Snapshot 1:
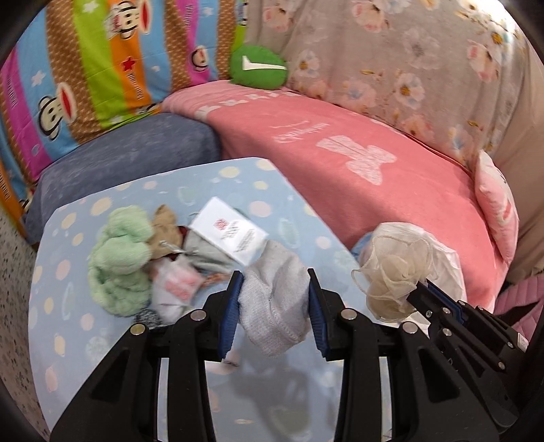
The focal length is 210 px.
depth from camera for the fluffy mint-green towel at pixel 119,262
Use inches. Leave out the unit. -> 8
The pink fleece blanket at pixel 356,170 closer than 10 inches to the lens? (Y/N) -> N
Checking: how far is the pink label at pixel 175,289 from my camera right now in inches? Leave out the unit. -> 10
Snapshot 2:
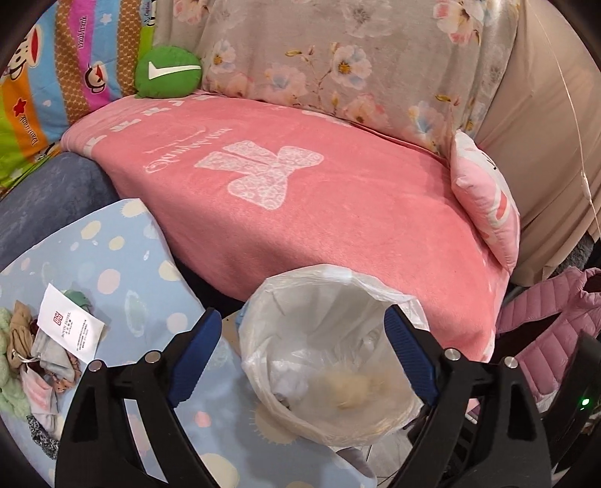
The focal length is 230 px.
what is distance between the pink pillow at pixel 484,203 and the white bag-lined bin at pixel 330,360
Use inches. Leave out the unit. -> 21
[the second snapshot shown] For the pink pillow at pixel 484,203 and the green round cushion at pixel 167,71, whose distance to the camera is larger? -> green round cushion
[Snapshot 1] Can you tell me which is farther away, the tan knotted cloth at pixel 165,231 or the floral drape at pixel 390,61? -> floral drape
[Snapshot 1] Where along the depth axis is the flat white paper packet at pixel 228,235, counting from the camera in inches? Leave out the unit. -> 13
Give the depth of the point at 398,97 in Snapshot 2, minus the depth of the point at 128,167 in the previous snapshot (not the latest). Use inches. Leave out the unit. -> 5
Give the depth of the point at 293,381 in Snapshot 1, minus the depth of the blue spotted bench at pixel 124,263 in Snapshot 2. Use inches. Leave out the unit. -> -3
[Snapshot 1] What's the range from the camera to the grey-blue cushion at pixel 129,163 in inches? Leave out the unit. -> 21
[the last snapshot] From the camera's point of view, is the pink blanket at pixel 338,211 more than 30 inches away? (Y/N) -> N
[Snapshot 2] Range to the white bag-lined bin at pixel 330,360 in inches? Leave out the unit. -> 16
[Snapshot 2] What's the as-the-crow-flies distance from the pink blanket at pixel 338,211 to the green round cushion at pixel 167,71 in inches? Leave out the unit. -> 42
